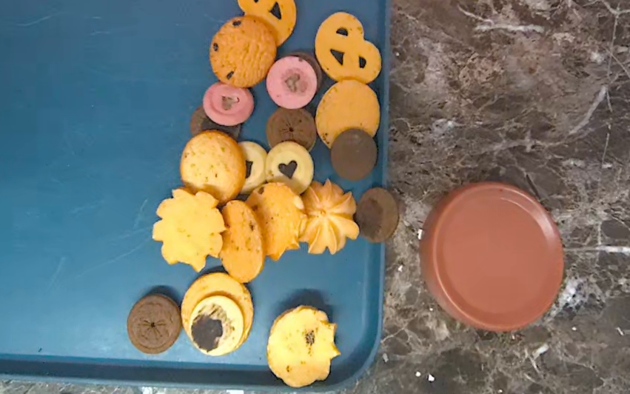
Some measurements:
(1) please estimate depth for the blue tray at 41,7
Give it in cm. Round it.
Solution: 31
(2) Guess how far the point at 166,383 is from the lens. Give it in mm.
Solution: 292
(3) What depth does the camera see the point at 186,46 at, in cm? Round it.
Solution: 32
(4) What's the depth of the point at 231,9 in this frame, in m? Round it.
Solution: 0.32
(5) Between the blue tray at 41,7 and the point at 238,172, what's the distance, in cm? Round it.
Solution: 17
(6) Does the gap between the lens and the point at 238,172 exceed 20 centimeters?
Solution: Yes.
